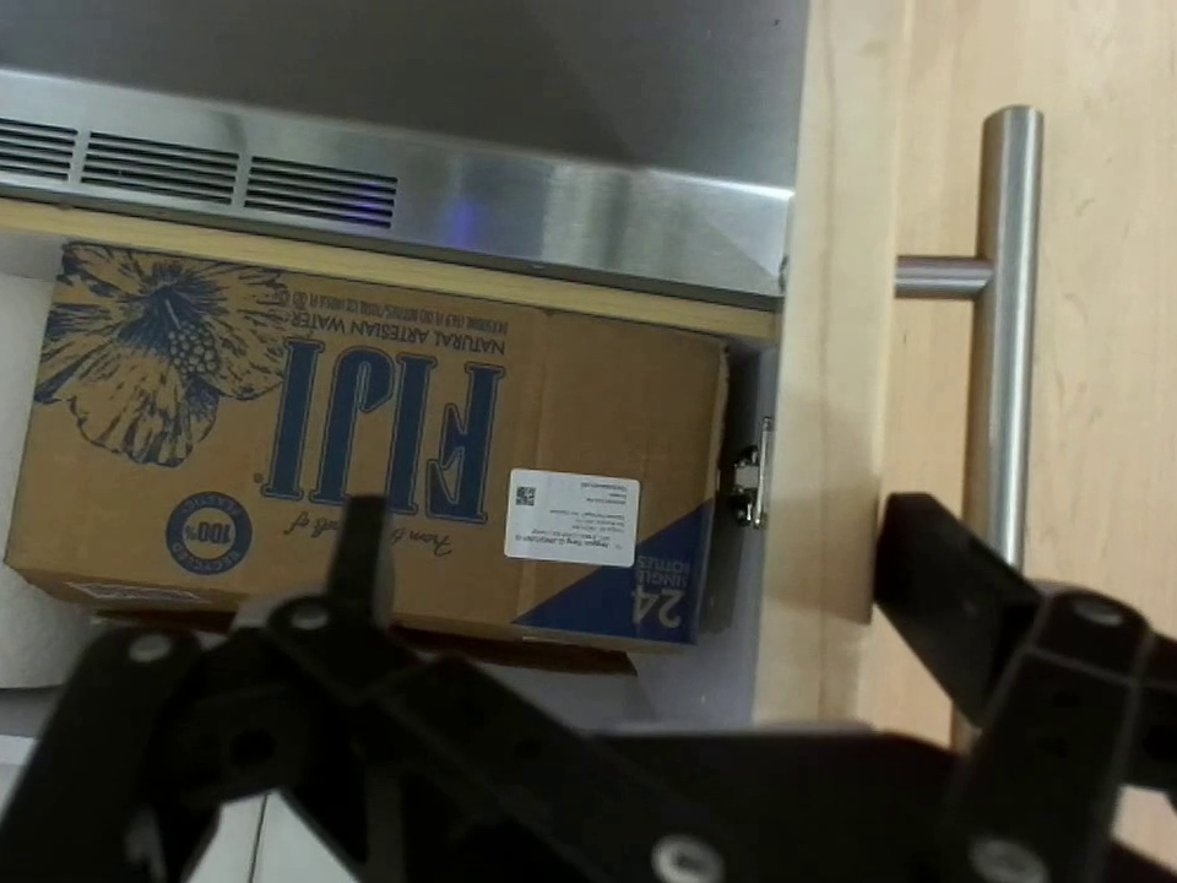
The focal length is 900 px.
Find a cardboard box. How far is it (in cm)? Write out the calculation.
Location: (260, 390)
Opposite edges: (32, 417), (712, 510)
Apparent size = √((712 - 32)² + (510 - 417)²) = 686 px
Real size ≈ 38.9 cm
Distance = focal length × real size / apparent size = 900 × 38.9 / 686 = 51.0 cm
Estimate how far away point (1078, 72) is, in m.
0.549
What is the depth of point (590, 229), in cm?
51.4
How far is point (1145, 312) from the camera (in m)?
0.535
